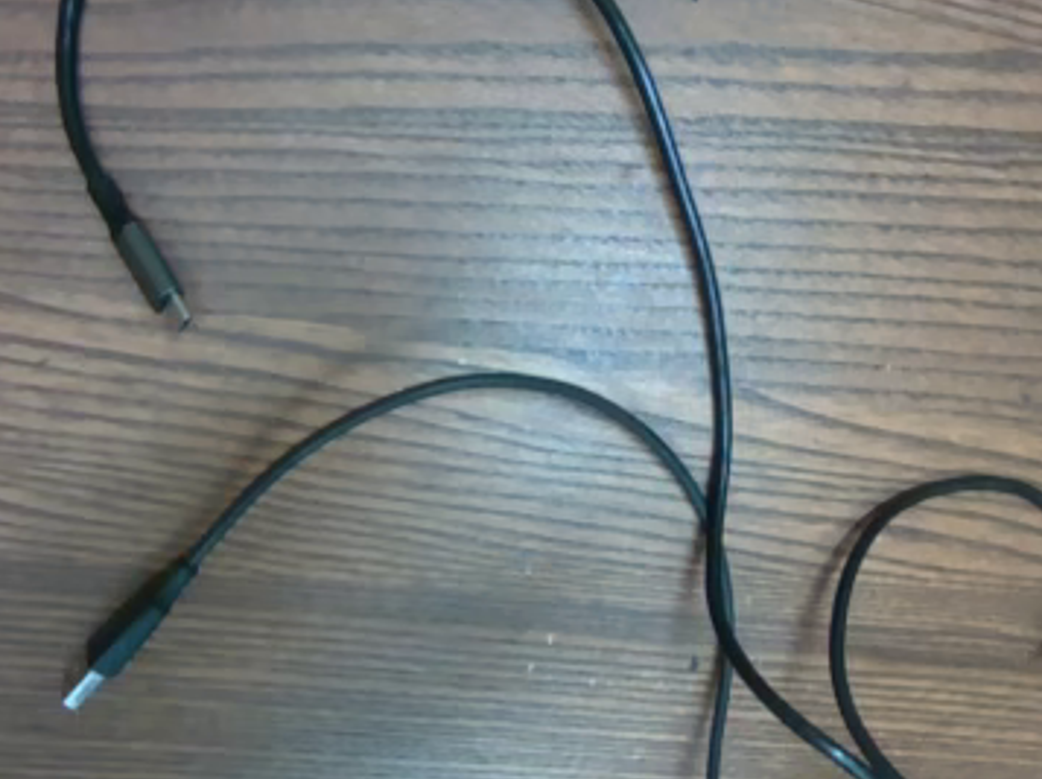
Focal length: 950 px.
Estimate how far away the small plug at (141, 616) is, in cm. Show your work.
Actual size ≈ 4.0 cm
Endpoints: (85, 673), (194, 564)
Apparent size = √((194 − 85)² + (673 − 564)²) = 154 px
Depth = focal length × actual size / apparent size = 950 × 4.0 / 154 = 24.7 cm
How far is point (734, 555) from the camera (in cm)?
30.4
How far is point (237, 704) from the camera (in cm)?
27.4
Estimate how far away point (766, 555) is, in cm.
30.6
